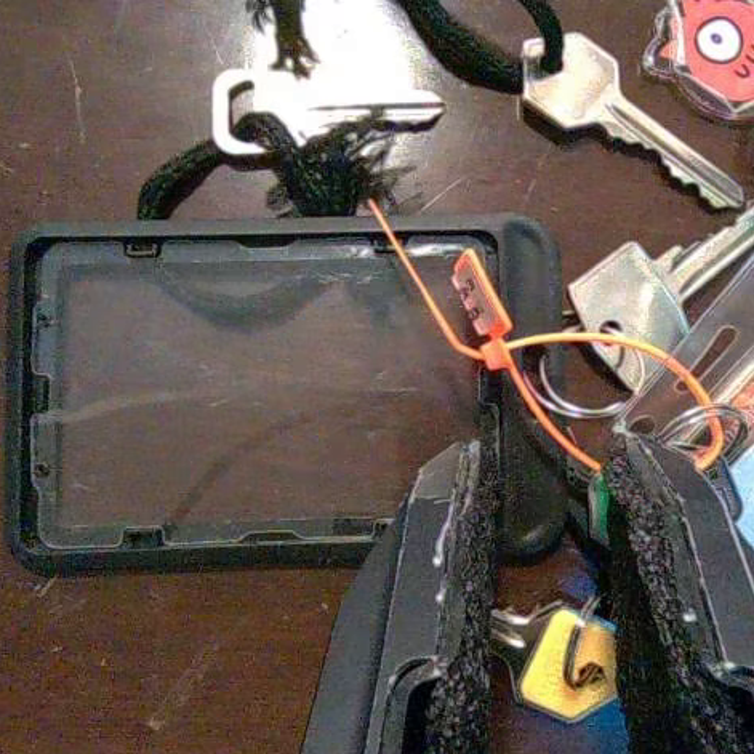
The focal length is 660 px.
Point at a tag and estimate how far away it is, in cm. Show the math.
Location: (545, 692)
Edges: (555, 716), (599, 620)
Apparent span = √((599 - 555)² + (716 - 620)²) = 106 px
Real span ≈ 1.8 cm
Depth = focal length × real span / apparent span = 660 × 1.8 / 106 = 11.2 cm
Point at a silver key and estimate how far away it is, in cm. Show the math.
Location: (577, 96)
Edges: (524, 47), (743, 202)
Apparent span = √((743 - 524)² + (202 - 47)²) = 268 px
Real span ≈ 6.1 cm
Depth = focal length × real span / apparent span = 660 × 6.1 / 268 = 15.0 cm
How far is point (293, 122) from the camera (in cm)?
14.3
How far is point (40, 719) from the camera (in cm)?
11.8
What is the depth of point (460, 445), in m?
0.100
